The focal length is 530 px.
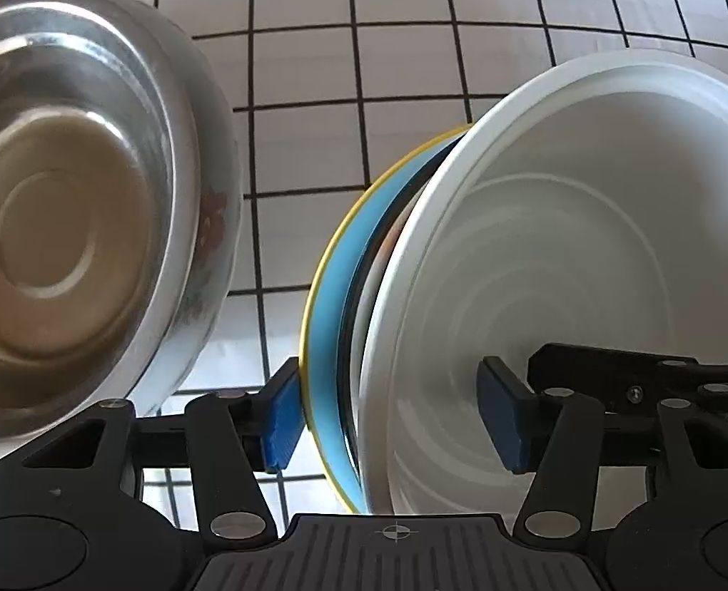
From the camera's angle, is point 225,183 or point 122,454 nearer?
point 122,454

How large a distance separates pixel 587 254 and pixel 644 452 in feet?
0.269

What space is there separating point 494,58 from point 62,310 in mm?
224

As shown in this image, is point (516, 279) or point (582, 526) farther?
point (516, 279)

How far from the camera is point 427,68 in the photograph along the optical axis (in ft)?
0.735

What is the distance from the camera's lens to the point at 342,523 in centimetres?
6.4

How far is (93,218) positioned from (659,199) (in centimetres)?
21.0

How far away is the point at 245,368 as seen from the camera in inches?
8.32

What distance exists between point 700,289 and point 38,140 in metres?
0.262

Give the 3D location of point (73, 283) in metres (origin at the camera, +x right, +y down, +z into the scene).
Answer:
(-0.122, -0.003, 0.201)

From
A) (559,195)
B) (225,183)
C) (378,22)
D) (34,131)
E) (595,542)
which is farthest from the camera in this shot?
(378,22)

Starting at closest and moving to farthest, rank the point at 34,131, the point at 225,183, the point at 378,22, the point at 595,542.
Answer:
the point at 595,542
the point at 225,183
the point at 34,131
the point at 378,22

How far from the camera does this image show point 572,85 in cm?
9.9

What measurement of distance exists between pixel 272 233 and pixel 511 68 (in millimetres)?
134

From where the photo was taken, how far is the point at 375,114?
0.221m

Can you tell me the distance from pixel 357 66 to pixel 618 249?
0.458ft

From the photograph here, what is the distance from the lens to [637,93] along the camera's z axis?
107mm

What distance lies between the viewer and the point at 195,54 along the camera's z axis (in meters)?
0.165

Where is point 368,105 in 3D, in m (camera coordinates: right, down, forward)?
(0.002, -0.082, 0.221)

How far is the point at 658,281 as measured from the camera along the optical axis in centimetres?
15.2

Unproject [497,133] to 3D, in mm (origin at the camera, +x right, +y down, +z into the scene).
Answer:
(25, -30, 94)

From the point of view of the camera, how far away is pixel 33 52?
16.7 cm
